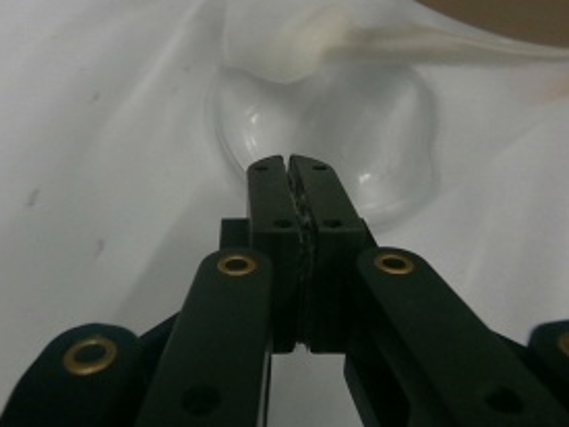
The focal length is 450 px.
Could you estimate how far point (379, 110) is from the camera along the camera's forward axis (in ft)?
0.49

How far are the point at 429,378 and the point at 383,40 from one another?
0.455 ft

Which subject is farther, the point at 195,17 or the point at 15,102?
the point at 195,17

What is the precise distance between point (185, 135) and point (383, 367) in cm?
9.0

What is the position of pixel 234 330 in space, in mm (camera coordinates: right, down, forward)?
(-7, 16, 62)

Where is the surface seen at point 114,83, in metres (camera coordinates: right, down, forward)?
(-0.053, -0.040, 0.134)

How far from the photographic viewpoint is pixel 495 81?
0.17 m

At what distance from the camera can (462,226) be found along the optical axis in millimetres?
145

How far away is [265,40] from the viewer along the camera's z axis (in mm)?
150

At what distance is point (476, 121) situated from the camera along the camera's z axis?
0.17 m

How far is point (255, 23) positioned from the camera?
0.15 meters

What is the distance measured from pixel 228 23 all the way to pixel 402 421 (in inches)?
5.33

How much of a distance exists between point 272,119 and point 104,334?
0.09 metres

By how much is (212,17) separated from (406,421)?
0.14 m

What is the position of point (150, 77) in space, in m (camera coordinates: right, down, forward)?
(-0.043, -0.043, 0.139)

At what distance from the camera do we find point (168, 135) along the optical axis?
132 millimetres

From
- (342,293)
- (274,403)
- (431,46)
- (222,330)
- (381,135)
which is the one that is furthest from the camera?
(431,46)

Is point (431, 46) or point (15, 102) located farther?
point (431, 46)

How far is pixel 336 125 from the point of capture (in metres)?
0.14

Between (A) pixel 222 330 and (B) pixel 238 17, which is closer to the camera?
(A) pixel 222 330

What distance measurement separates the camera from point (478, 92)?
0.560 feet

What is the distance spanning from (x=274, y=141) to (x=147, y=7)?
0.227 feet

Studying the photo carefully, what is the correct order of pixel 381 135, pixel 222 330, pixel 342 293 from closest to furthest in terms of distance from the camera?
1. pixel 222 330
2. pixel 342 293
3. pixel 381 135
